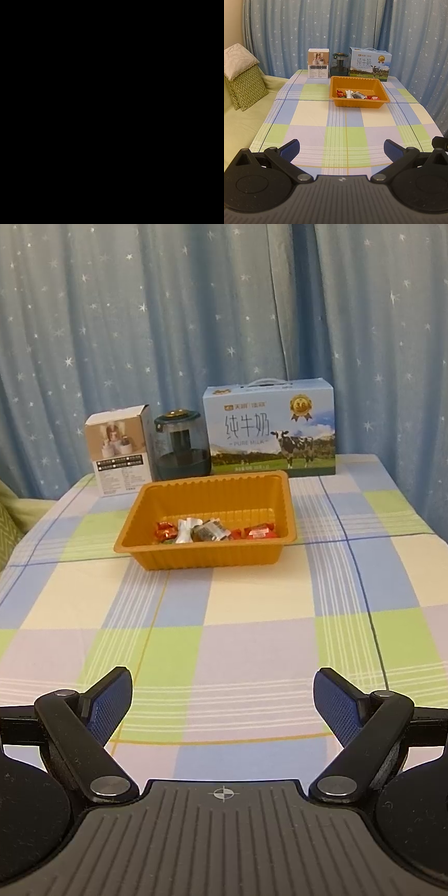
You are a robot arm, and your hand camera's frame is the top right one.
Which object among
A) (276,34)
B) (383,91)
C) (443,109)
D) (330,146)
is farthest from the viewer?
(276,34)

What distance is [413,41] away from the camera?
77.5 cm

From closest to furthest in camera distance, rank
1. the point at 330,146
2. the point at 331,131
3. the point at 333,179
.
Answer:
the point at 333,179, the point at 330,146, the point at 331,131

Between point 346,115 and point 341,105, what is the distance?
5.9 centimetres

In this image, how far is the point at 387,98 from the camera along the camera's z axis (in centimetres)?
56.1

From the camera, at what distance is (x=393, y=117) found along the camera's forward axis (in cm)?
55.1

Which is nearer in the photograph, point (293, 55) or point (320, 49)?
point (320, 49)

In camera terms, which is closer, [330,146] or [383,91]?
[330,146]

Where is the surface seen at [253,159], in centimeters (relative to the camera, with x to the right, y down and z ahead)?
(-5.5, 3.2, 6.9)

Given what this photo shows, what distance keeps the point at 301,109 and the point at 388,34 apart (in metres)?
0.85

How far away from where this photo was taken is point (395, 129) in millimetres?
492

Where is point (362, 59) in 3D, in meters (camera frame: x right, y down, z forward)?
(0.168, -0.337, 0.766)

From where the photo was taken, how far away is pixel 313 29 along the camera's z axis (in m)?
0.97

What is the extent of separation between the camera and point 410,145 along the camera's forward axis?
42.1cm

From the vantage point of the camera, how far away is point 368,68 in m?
0.80

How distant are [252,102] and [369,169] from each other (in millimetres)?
1236

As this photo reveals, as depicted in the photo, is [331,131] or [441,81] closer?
[331,131]

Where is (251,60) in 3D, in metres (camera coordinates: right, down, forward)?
(-0.879, -0.524, 1.037)

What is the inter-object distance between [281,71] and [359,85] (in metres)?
1.04

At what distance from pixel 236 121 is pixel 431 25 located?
6.024 ft

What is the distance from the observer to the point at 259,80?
1161 millimetres

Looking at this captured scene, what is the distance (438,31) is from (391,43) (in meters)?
0.45

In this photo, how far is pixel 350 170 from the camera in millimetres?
353
